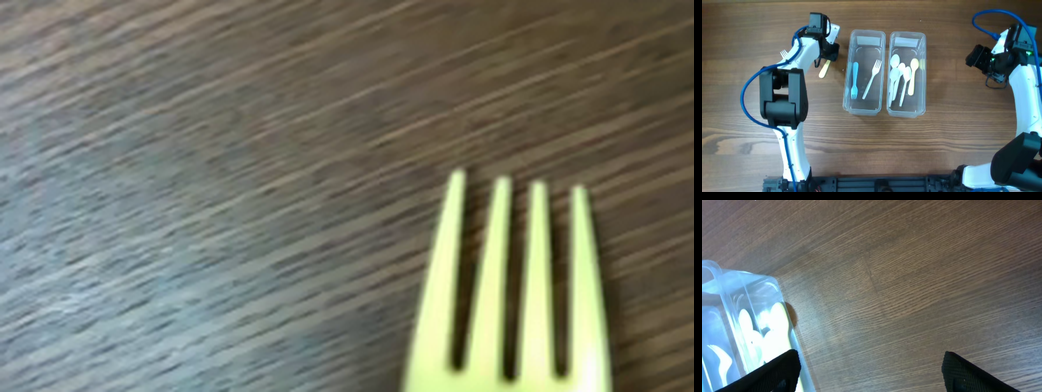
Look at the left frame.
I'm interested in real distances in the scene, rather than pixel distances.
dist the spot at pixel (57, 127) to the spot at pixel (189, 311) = 3 cm
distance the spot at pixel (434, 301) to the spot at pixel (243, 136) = 4 cm
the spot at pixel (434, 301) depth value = 10 cm
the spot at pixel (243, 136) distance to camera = 11 cm
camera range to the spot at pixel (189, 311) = 11 cm
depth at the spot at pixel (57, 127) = 11 cm
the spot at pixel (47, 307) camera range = 11 cm
